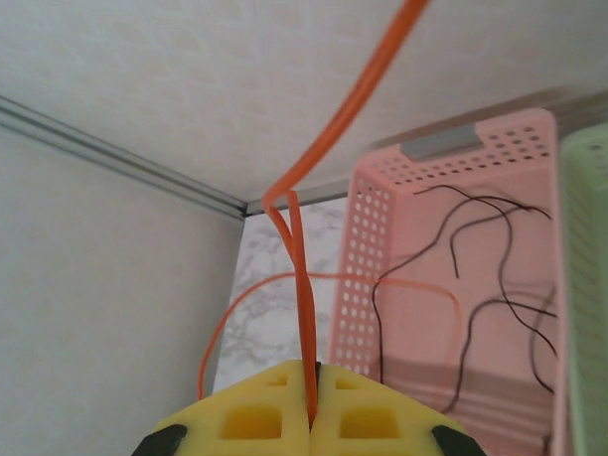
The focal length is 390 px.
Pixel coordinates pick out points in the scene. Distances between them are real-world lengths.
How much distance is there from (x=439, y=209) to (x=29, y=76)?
49.5cm

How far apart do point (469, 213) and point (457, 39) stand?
0.609 feet

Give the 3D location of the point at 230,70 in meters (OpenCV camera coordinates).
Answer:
(-0.070, -0.152, 0.378)

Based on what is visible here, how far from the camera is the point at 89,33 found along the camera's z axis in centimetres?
35.7

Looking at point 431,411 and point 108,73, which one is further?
point 108,73

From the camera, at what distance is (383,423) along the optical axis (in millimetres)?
70

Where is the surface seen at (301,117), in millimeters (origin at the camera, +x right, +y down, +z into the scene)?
(-3, -124, 444)

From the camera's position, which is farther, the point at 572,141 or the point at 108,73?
the point at 108,73

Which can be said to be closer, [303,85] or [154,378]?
[303,85]

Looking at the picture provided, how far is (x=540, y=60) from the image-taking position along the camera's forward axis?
12.22 inches

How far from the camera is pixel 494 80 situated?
0.341 m

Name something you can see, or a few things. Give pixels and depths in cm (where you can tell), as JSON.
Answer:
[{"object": "orange cable", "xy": [303, 320]}, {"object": "pink perforated plastic basket", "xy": [388, 221], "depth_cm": 48.1}]

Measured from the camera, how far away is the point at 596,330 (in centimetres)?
29.7

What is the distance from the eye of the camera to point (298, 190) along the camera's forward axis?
65.5cm

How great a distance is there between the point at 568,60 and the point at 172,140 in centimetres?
46.9

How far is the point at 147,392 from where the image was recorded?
2.097ft

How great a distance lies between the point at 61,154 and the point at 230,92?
13.27 inches

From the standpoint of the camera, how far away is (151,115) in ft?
1.624
